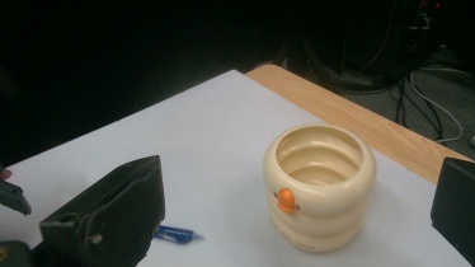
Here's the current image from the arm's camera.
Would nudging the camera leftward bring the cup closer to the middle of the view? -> No
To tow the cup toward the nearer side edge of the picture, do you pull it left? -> No
